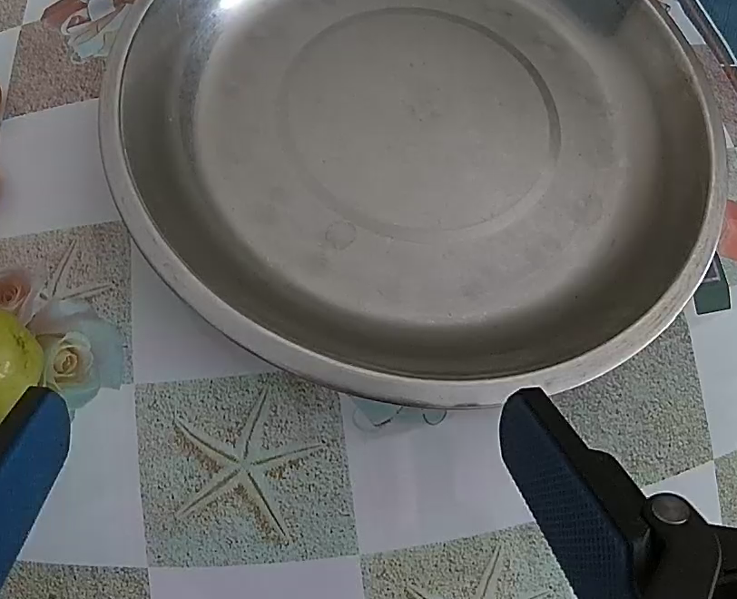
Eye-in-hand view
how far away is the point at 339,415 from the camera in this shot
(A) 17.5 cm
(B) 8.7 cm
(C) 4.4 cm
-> (A) 17.5 cm
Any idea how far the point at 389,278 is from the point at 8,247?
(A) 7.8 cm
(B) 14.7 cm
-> (B) 14.7 cm
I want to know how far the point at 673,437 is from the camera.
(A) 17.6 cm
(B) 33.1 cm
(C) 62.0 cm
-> (A) 17.6 cm
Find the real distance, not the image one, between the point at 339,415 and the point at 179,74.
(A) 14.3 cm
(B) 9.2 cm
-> (A) 14.3 cm
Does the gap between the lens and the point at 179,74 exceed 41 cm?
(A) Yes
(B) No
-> (B) No
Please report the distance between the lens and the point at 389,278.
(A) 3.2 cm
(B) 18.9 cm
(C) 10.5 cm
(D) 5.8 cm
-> (B) 18.9 cm
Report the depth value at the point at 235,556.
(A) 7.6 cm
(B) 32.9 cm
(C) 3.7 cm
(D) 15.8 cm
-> (D) 15.8 cm
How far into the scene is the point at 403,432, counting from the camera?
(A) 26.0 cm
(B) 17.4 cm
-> (B) 17.4 cm
